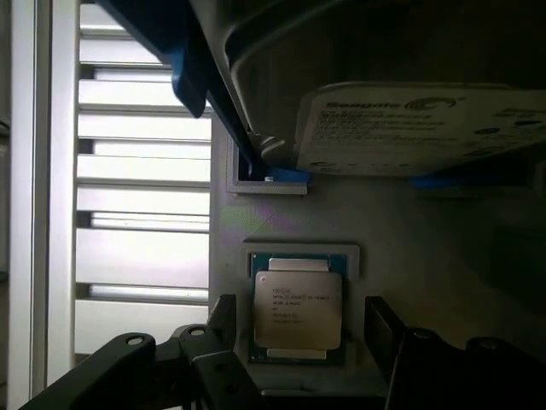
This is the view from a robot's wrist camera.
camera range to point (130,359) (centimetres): 9
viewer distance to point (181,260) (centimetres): 18
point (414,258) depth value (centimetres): 17
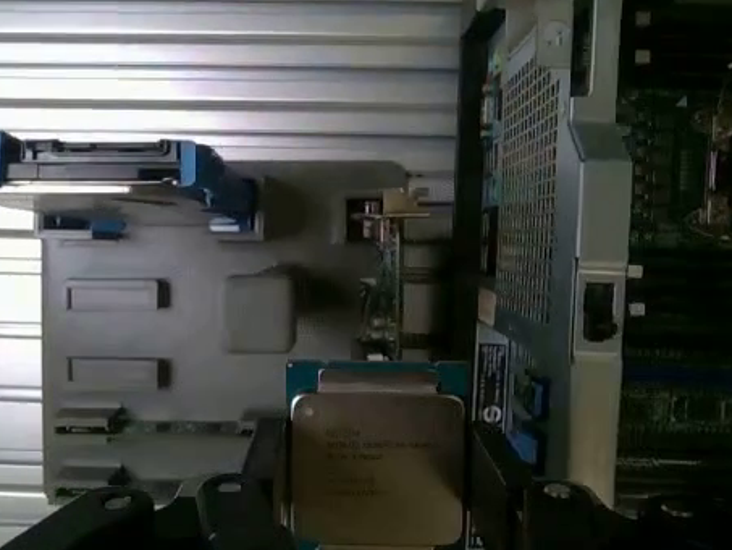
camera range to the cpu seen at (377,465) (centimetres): 14
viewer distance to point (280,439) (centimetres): 14
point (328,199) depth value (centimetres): 37
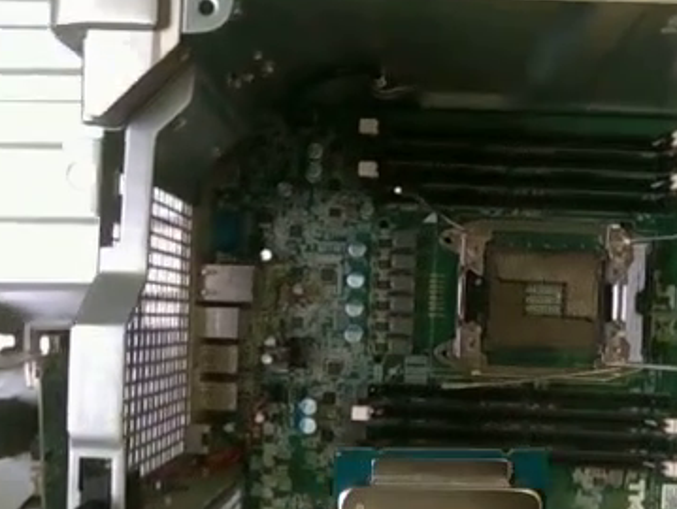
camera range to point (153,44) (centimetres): 23
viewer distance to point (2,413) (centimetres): 38
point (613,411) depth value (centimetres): 35
